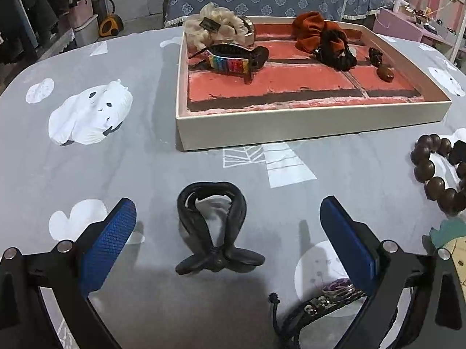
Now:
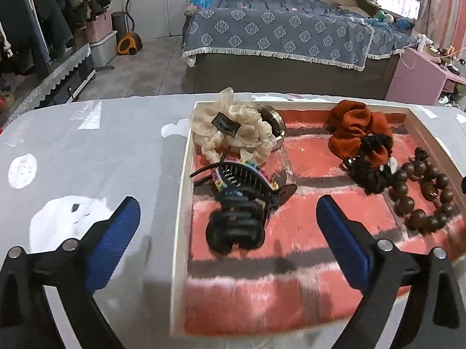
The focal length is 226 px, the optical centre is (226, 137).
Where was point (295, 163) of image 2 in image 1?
hidden
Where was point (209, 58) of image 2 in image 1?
hidden
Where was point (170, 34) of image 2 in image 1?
[150, 13]
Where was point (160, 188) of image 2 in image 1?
[162, 70]
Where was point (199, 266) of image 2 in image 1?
[196, 105]
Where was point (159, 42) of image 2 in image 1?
[140, 22]
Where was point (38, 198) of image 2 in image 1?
[58, 100]
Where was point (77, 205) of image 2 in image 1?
[94, 92]
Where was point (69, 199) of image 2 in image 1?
[87, 91]
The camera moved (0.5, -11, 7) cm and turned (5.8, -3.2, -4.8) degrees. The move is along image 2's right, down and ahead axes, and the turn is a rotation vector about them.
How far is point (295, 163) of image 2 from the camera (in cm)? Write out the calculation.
Match in image 1: hidden, so can't triangulate
Depth: about 23.3 cm
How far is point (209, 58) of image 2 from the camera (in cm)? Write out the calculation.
Match in image 1: hidden, so can't triangulate
Depth: about 136.1 cm
